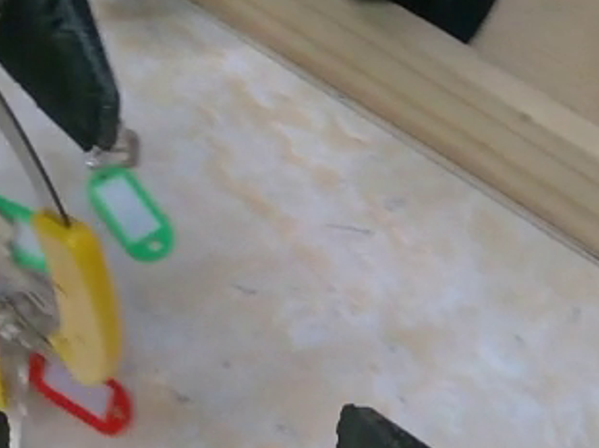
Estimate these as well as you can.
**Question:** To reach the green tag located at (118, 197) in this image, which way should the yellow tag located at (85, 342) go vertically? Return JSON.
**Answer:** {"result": "up"}

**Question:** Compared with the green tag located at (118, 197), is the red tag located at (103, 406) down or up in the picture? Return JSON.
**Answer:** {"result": "down"}

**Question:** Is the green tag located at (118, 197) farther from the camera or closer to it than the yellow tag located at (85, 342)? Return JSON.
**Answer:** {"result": "farther"}

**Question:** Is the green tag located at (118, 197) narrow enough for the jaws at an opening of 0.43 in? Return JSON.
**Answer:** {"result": false}

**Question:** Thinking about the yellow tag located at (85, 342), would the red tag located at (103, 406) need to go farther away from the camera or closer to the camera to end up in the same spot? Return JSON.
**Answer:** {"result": "closer"}

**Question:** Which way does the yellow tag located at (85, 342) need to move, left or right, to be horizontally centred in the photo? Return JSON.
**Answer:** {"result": "right"}

